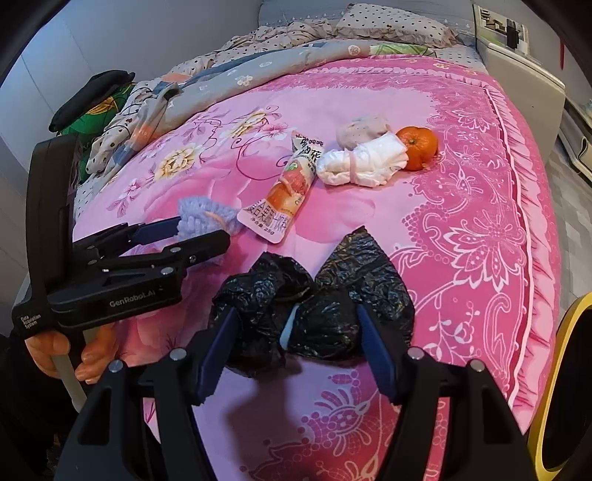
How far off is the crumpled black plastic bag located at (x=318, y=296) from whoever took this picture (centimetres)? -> 12.0 centimetres
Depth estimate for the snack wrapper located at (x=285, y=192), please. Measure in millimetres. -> 189 millimetres
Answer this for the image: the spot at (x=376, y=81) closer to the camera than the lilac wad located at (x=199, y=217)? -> no
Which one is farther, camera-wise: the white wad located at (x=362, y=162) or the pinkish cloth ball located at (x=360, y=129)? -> the pinkish cloth ball
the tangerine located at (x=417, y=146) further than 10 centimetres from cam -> yes
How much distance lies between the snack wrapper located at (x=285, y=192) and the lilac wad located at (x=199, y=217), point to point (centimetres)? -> 7.5 centimetres
